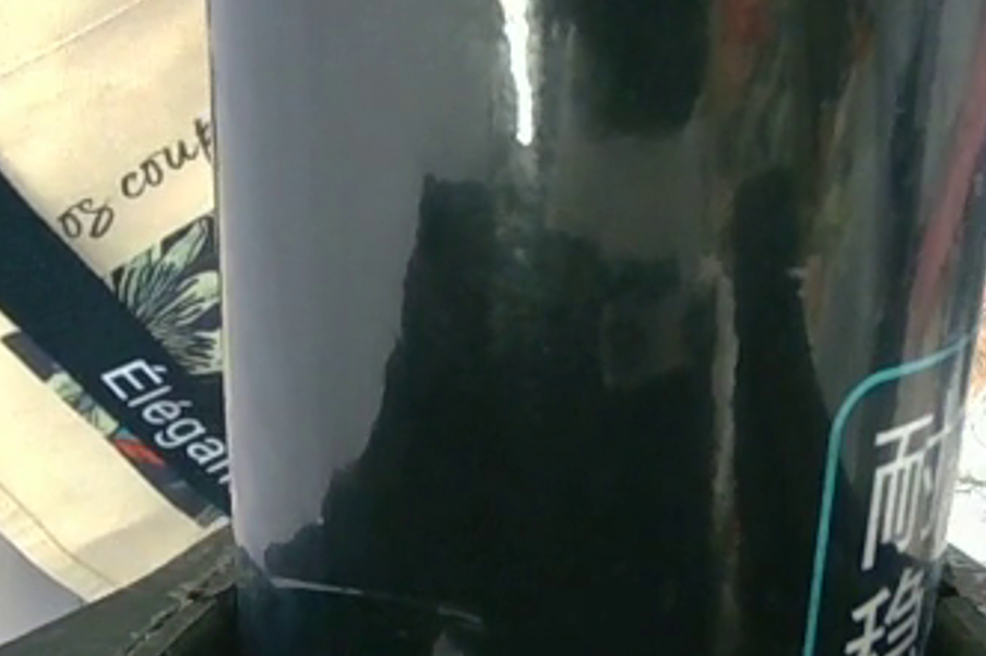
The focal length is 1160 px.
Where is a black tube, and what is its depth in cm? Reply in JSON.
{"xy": [613, 90], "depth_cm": 6.8}
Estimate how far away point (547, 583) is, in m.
0.076
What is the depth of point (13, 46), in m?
0.339
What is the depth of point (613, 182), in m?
0.069
